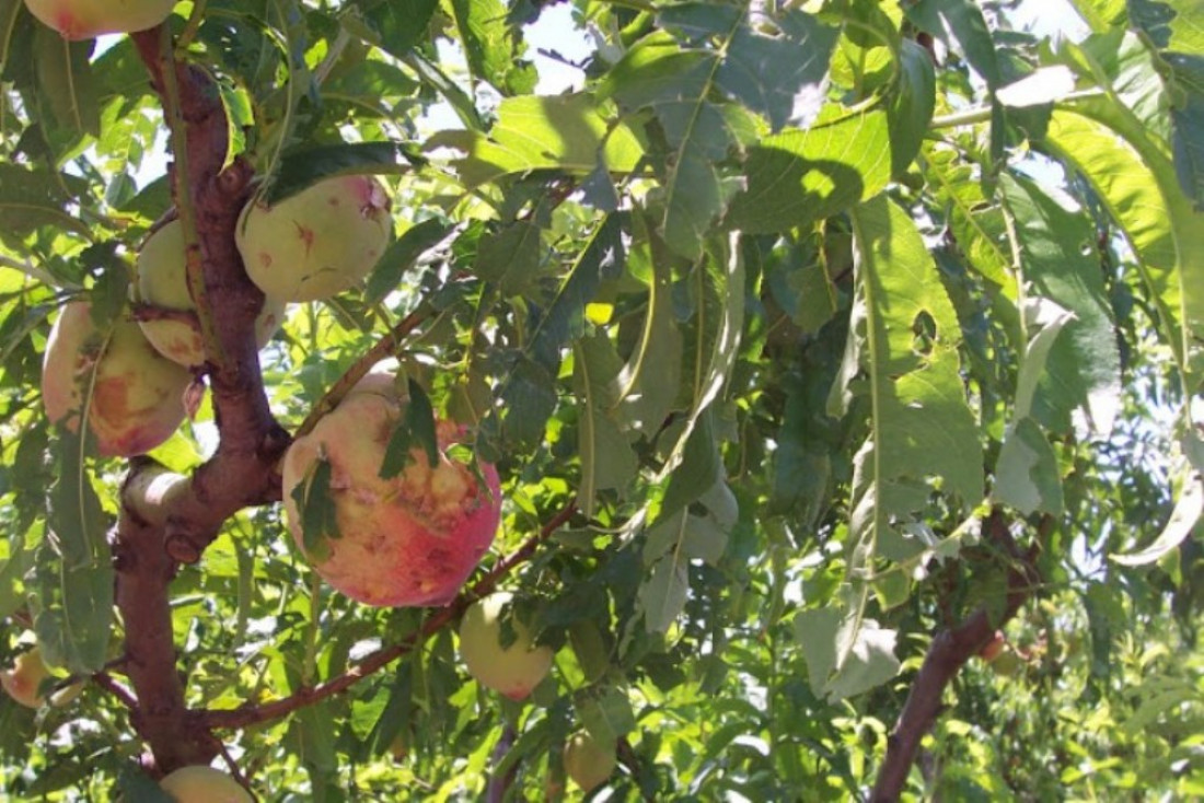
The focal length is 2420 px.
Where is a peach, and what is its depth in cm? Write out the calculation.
Position in the image: (393, 512)
Endpoints: (317, 422), (462, 584)
Apparent span = √((462 − 317)² + (584 − 422)²) = 217 px
Actual span ≈ 7.3 cm
Depth = focal length × actual span ÷ apparent span = 2420 × 7.3 ÷ 217 = 81.4 cm
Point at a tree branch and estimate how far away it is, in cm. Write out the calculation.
Position in the image: (389, 651)
Endpoints: (212, 728), (574, 511)
Apparent span = √((574 − 212)² + (728 − 511)²) = 422 px
Actual span ≈ 17.3 cm
Depth = focal length × actual span ÷ apparent span = 2420 × 17.3 ÷ 422 = 99.2 cm
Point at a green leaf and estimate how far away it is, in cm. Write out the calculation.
Position in the image: (1076, 295)
Endpoints: (1035, 184), (1093, 430)
Apparent span = √((1093 − 1035)² + (430 − 184)²) = 253 px
Actual span ≈ 7.1 cm
Depth = focal length × actual span ÷ apparent span = 2420 × 7.1 ÷ 253 = 67.9 cm
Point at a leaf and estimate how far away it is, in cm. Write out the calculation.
Position in the image: (902, 397)
Endpoints: (837, 668), (905, 213)
Apparent span = √((905 − 837)² + (668 − 213)²) = 460 px
Actual span ≈ 13.7 cm
Depth = focal length × actual span ÷ apparent span = 2420 × 13.7 ÷ 460 = 72.1 cm
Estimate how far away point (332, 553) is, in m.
0.809
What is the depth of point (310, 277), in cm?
79.1
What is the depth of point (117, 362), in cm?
86.6
